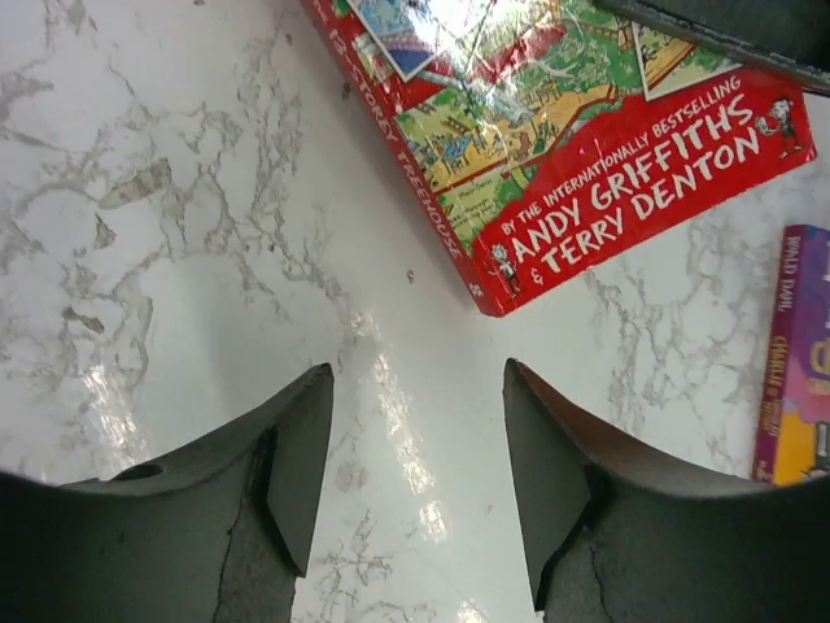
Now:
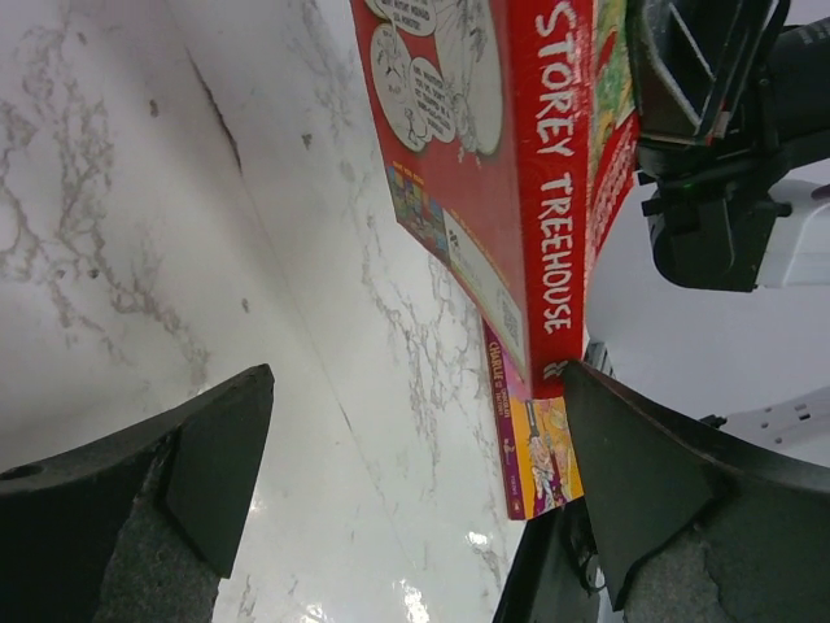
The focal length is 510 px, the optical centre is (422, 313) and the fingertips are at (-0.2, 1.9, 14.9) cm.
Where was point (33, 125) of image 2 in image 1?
[240, 127]
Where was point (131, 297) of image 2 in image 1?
[300, 267]
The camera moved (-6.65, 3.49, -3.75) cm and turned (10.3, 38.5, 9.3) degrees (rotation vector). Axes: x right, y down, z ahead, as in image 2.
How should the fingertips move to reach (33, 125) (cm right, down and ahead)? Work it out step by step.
In image 1: (240, 127)
Lens distortion: small
Corrected for the turn = (240, 127) rotated by (-10.3, -38.5, -9.3) degrees = (-410, 221)
Disparity in x = -410 - 33 = -443 px
Pixels from centre = -410 - 422 = -832 px
Depth = (focal length * move right - pixels from centre * move ahead) / disparity = (510 * (-6.65) - (-832) * (-3.75)) / (-443) = (-3391.5 - 3120) / (-443) = -6511.5 / (-443) = 14.7 cm
Right of the camera ≈ -11.4 cm
Down from the camera ≈ -5.5 cm
Offset = (right, down, depth) - fingertips = (-11.4, -5.5, 14.7) - (-0.2, 1.9, 14.9) = (-11.2, -7.4, -0.2) cm
Between the fingers? no
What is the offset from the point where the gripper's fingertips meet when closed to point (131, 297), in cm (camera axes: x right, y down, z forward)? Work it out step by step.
In image 1: (300, 267)
Lens distortion: small
Corrected for the turn = (300, 267) rotated by (-10.3, -38.5, -9.3) degrees = (-232, 436)
Disparity in x = -232 - 131 = -363 px
Pixels from centre = -232 - 422 = -654 px
Depth = (focal length * move right - pixels from centre * move ahead) / disparity = (510 * (-6.65) - (-654) * (-3.75)) / (-363) = (-3391.5 - 2452.5) / (-363) = -5844 / (-363) = 16.1 cm
Right of the camera = (x - centre x) * depth / focal length = (131 - 422) * 16.1 / 510 = -9.2 cm
Down from the camera = (y - centre y) * depth / focal length = (297 - 313) * 16.1 / 510 = -0.5 cm
Offset = (right, down, depth) - fingertips = (-9.2, -0.5, 16.1) - (-0.2, 1.9, 14.9) = (-9.0, -2.4, 1.2) cm
Between the fingers? no
